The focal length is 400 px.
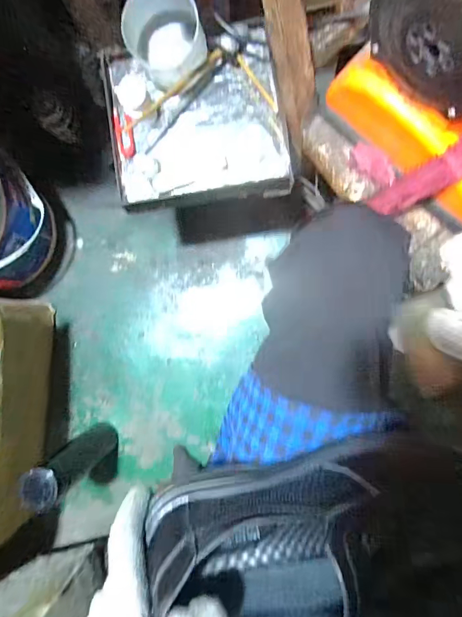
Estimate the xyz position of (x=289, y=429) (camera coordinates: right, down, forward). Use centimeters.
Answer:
(4.7, 9.7, 32.4)

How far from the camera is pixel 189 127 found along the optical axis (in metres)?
0.536

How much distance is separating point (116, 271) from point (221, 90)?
1.332 feet

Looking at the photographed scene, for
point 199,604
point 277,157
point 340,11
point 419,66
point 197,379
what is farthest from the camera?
point 197,379

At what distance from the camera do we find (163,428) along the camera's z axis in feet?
2.582

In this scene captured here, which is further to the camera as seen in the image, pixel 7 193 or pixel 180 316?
pixel 180 316

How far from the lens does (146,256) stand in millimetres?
799

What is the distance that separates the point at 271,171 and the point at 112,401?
21.11 inches

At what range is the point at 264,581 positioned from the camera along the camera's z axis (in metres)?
0.300

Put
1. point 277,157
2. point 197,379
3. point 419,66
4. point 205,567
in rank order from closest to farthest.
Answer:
point 205,567 → point 419,66 → point 277,157 → point 197,379

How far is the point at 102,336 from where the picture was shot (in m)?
0.800

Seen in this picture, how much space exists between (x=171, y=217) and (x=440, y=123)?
50.7 centimetres

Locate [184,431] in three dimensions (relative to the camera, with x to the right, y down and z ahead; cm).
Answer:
(-9.1, 24.0, 78.4)

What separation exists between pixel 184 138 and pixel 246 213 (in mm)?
248

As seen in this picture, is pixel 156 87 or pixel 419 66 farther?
pixel 156 87

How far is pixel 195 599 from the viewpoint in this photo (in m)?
0.251

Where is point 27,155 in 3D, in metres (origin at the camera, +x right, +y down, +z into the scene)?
(-0.383, -0.289, 0.757)

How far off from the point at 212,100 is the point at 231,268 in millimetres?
321

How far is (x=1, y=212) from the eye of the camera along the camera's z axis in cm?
61.3

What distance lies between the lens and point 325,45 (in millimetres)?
436

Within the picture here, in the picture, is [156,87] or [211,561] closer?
[211,561]

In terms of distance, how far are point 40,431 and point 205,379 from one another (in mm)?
328

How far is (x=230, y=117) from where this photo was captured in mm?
532
